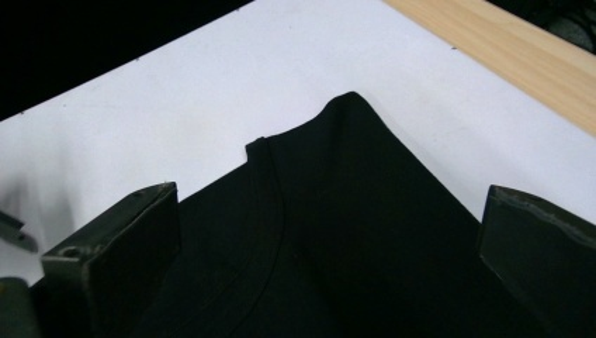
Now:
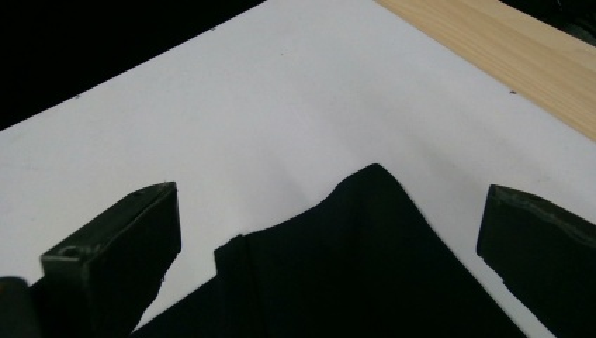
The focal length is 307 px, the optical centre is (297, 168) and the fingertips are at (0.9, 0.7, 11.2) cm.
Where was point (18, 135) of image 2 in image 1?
[97, 86]
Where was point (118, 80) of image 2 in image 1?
[167, 47]
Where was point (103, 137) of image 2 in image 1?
[160, 85]
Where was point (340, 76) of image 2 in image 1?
[334, 40]
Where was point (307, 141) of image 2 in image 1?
[307, 83]
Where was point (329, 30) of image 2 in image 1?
[327, 9]
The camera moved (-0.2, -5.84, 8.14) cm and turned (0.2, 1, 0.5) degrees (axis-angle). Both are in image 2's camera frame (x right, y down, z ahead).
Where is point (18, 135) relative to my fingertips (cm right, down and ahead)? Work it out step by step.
Match in image 1: (97, 86)
Lens distortion: small
Without the rotation = (97, 86) rotated by (-0.2, -1, -0.5) degrees = (89, 88)
Disparity in x = 89 - 18 = 71 px
Pixels from centre = 89 - 297 = -208 px
Depth = (focal length * move right - pixels from centre * move ahead) / disparity = (307 * (-0.2) - (-208) * 8.14) / 71 = (-61.4 - (-1693.12)) / 71 = 1631.72 / 71 = 23.0 cm
Right of the camera ~ -21.1 cm
Down from the camera ~ -2.5 cm
Offset = (right, down, depth) - fingertips = (-21.1, -2.5, 23.0) - (0.9, 0.7, 11.2) = (-22.0, -3.2, 11.8) cm
Between the fingers? no
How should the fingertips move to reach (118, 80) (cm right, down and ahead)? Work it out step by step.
Match in image 1: (167, 47)
Lens distortion: small
Without the rotation = (167, 47) rotated by (-0.2, -1, -0.5) degrees = (160, 48)
Disparity in x = 160 - 118 = 42 px
Pixels from centre = 160 - 297 = -137 px
Depth = (focal length * move right - pixels from centre * move ahead) / disparity = (307 * (-0.2) - (-137) * 8.14) / 42 = (-61.4 - (-1115.18)) / 42 = 1053.78 / 42 = 25.1 cm
Right of the camera = (x - centre x) * depth / focal length = (118 - 297) * 25.1 / 307 = -14.6 cm
Down from the camera = (y - centre y) * depth / focal length = (80 - 168) * 25.1 / 307 = -7.2 cm
Offset = (right, down, depth) - fingertips = (-14.6, -7.2, 25.1) - (0.9, 0.7, 11.2) = (-15.5, -7.9, 13.9) cm
Between the fingers? no
